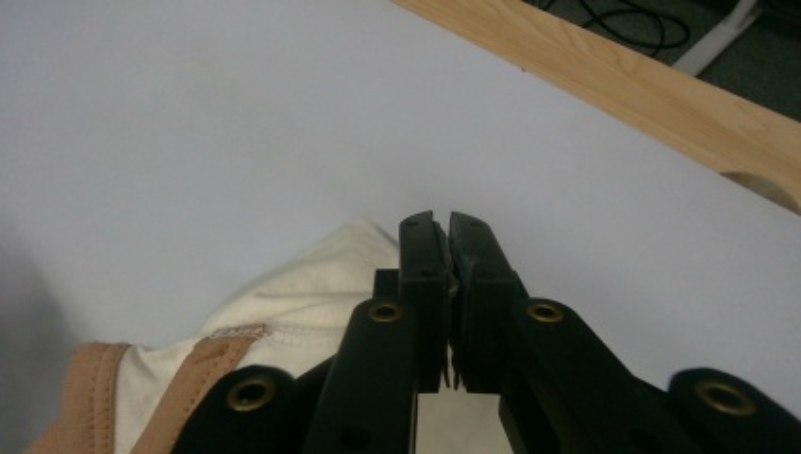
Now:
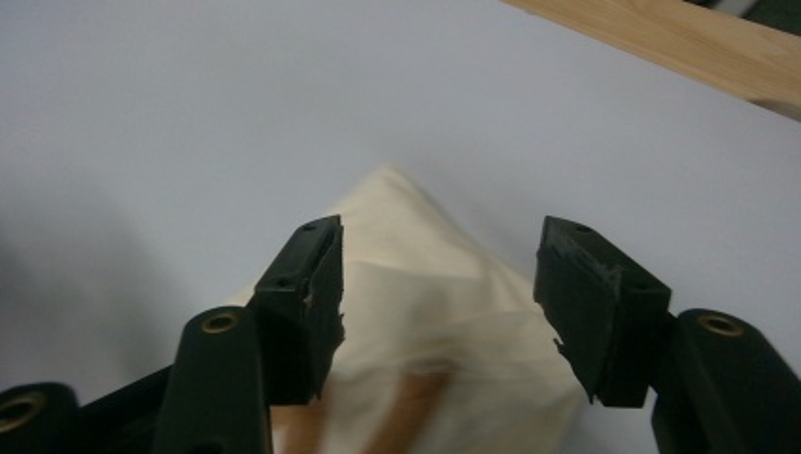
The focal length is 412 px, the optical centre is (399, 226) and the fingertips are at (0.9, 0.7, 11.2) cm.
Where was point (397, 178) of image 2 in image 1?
[366, 229]
